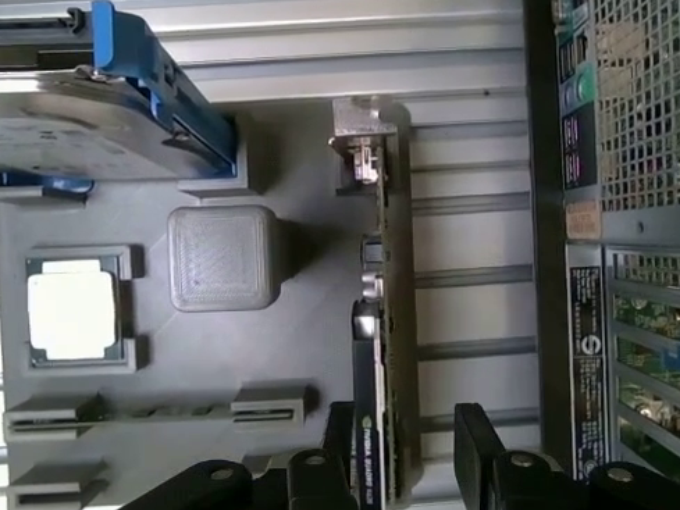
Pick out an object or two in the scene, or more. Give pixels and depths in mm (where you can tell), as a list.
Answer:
- processor chip (73,313): 277 mm
- gpu (397,314)
- grey holder (299,188): 288 mm

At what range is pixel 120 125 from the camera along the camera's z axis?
0.579 feet

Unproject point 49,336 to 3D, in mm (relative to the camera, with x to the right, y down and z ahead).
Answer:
(-144, 41, 278)

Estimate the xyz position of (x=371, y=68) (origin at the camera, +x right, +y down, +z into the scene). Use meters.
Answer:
(0.017, -0.100, 0.292)

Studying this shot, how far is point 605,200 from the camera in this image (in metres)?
0.227

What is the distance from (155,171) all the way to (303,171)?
0.240ft

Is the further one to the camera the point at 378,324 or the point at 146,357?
the point at 146,357

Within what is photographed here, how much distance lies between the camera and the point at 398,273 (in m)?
0.287

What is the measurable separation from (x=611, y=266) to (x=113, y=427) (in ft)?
0.883

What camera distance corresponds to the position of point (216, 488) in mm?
101

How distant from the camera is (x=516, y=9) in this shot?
0.288 m

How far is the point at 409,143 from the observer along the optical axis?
0.958ft

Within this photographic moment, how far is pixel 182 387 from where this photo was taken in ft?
0.959

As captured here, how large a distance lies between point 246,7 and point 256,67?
0.032m

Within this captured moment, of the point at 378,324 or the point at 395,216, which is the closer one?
the point at 378,324

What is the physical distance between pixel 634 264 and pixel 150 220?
239mm

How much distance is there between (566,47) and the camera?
256mm
